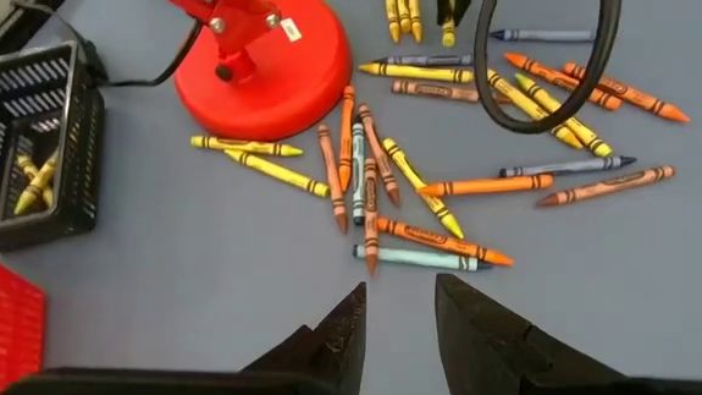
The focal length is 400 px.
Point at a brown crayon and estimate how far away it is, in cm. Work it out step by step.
Location: (647, 176)
Opposite edges: (537, 204), (675, 169)
Span in pixels = √((675 − 537)² + (204 − 169)²) = 142 px
Actual span ≈ 9.2 cm
Depth = focal length × actual span ÷ span in pixels = 400 × 9.2 ÷ 142 = 25.9 cm
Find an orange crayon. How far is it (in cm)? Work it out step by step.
Location: (416, 234)
Opposite edges: (377, 223), (513, 262)
Span in pixels = √((513 − 377)² + (262 − 223)²) = 141 px
Actual span ≈ 9.0 cm
Depth = focal length × actual span ÷ span in pixels = 400 × 9.0 ÷ 141 = 25.5 cm
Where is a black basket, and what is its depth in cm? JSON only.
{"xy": [31, 102], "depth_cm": 33.4}
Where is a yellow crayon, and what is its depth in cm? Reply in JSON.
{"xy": [250, 160], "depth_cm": 29.9}
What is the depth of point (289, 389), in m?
0.035
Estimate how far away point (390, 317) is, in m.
0.249
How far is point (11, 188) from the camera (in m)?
0.318
